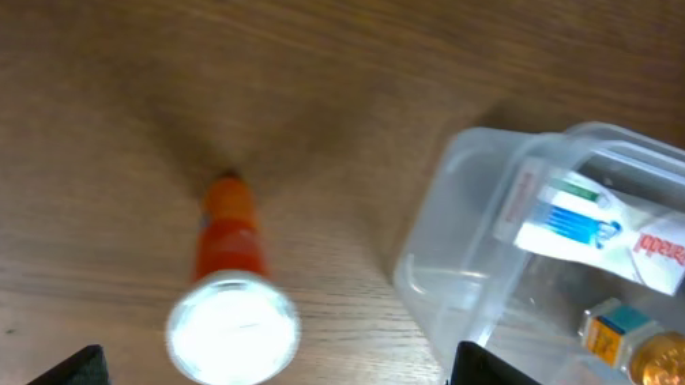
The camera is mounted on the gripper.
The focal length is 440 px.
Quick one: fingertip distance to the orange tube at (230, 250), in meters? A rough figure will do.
Approx. 0.06 meters
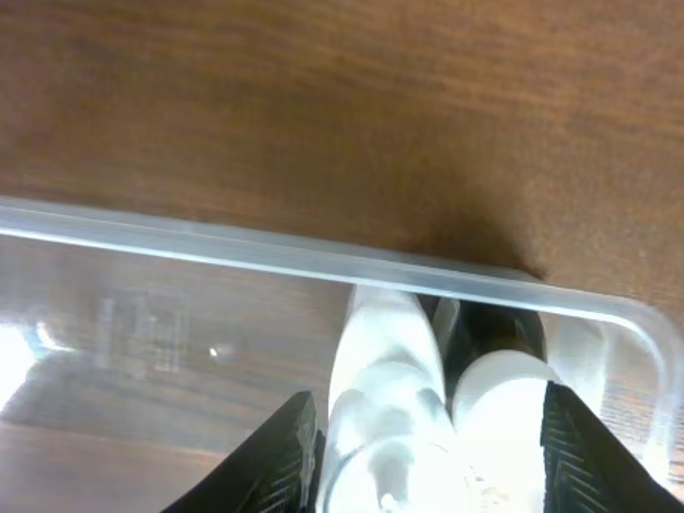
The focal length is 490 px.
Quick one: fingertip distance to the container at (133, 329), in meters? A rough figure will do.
Approx. 0.19 meters
